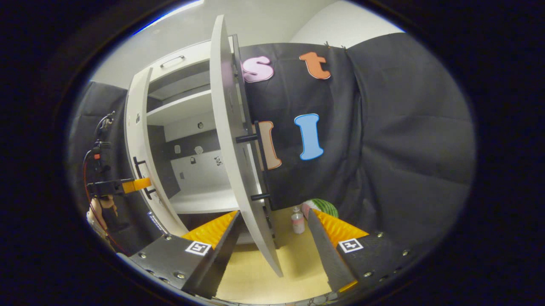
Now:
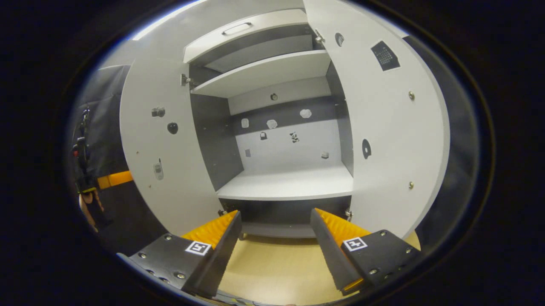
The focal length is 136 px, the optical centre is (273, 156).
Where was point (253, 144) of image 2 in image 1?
[185, 168]
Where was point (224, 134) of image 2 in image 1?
[165, 158]
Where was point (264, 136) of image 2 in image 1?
[193, 160]
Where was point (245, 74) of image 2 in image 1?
[174, 109]
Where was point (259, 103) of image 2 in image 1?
[188, 131]
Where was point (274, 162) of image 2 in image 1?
[204, 182]
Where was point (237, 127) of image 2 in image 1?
[172, 153]
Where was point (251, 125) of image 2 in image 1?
[182, 151]
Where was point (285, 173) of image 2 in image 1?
[212, 192]
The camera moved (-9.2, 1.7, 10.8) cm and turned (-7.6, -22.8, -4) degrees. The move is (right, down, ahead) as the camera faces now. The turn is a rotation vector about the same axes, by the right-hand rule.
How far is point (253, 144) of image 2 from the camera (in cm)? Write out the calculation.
In image 1: (185, 168)
Lens distortion: too large to triangulate
Depth by eye ≈ 59.1 cm
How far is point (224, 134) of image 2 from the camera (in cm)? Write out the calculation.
In image 1: (165, 158)
Lens distortion: too large to triangulate
Depth by eye ≈ 52.9 cm
